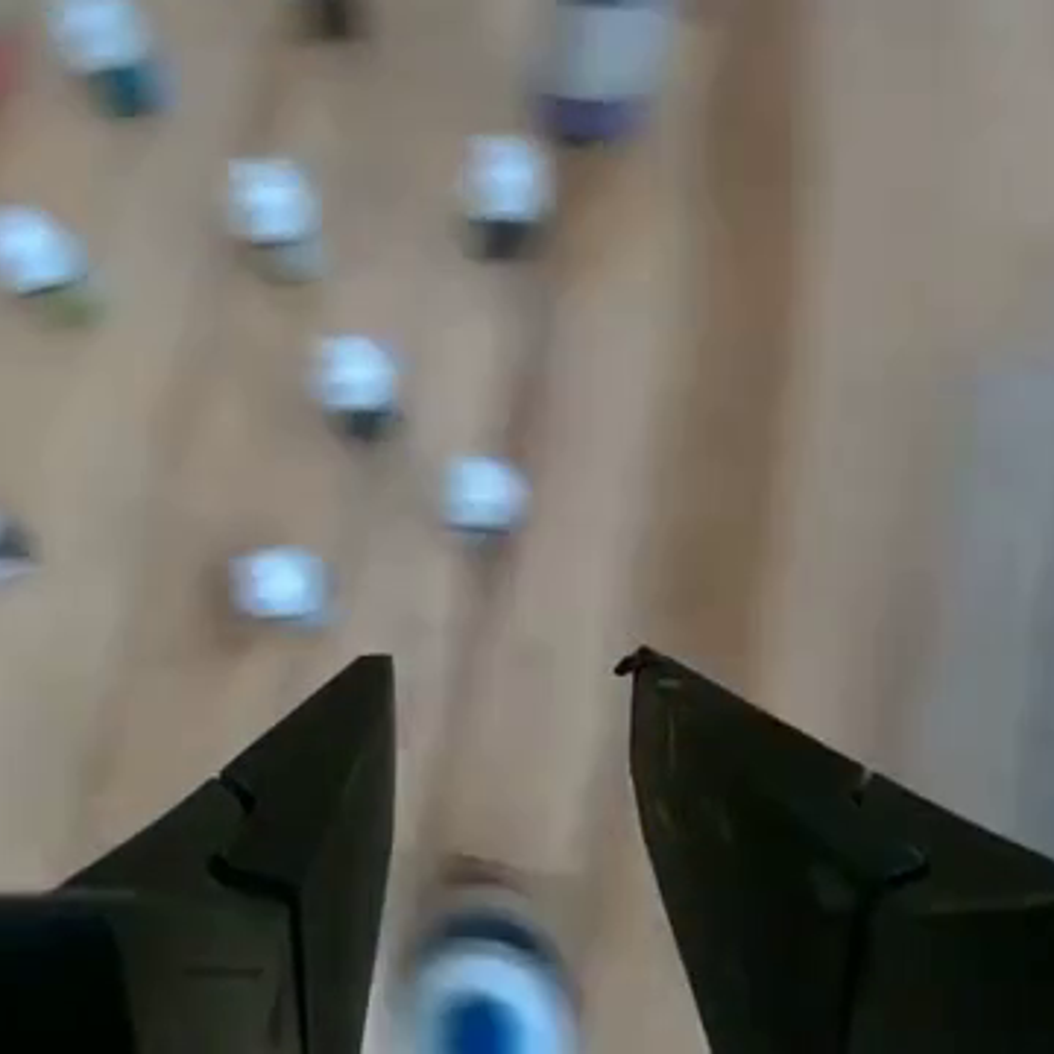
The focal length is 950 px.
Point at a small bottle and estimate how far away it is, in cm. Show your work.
Pixel: (101, 48)
Endpoints: (68, 65), (151, 48)
Size in the image = sqrt((151 - 68)^2 + (65 - 48)^2) = 85 px
Physical size: about 2.6 cm
Distance from the camera = focal length * physical size / size in the image = 950 * 2.6 / 85 = 29.1 cm
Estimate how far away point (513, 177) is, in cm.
26.2
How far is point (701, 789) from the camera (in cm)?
8.2
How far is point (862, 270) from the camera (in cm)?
29.2
